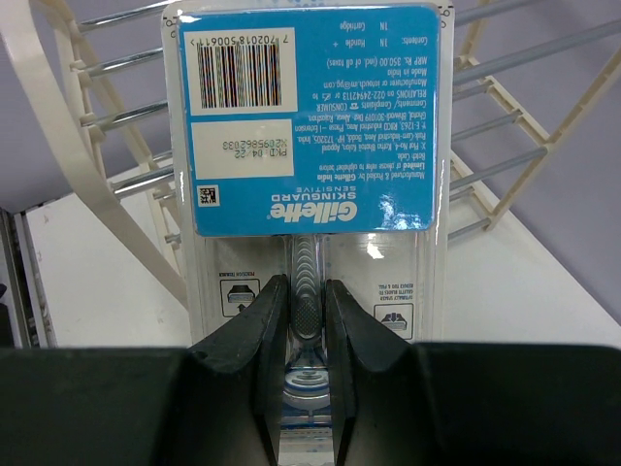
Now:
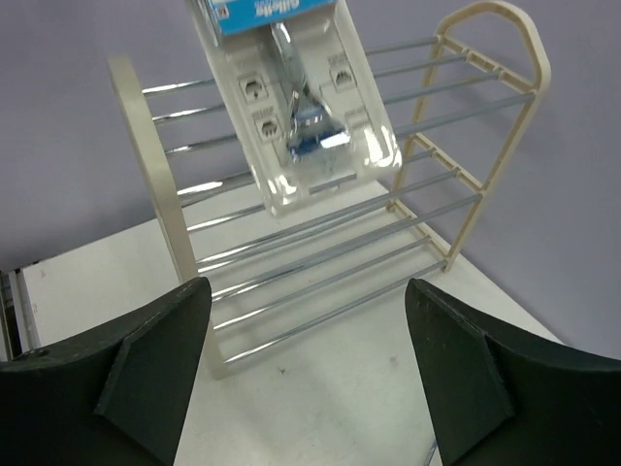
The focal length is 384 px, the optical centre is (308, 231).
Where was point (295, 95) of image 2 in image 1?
moved
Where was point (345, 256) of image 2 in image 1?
hidden
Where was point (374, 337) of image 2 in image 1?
hidden
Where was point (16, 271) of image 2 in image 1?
[22, 214]
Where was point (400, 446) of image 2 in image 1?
hidden
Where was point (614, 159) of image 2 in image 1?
out of view
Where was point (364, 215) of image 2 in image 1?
hidden
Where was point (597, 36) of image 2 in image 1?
out of view
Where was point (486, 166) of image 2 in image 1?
[558, 109]
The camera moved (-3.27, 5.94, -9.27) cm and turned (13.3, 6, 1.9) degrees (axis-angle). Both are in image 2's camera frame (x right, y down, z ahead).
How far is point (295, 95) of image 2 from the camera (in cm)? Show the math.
In image 1: it moved, so can't triangulate
Depth ≈ 23.7 cm
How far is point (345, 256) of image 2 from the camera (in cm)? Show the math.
In image 1: hidden, so can't triangulate
Depth ≈ 72.0 cm
